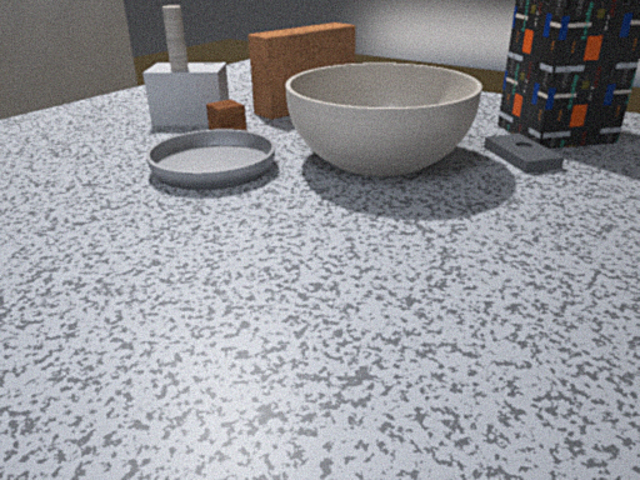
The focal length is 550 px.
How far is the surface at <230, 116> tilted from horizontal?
90°.
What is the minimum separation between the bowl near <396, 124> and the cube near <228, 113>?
7.0 centimetres.
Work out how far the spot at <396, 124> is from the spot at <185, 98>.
26.7 centimetres.
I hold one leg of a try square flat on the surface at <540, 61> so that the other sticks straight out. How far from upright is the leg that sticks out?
90°.
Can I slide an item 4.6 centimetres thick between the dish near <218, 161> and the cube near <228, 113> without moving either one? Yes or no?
No.
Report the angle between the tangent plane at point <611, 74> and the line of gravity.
0°.
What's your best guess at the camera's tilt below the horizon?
29°.
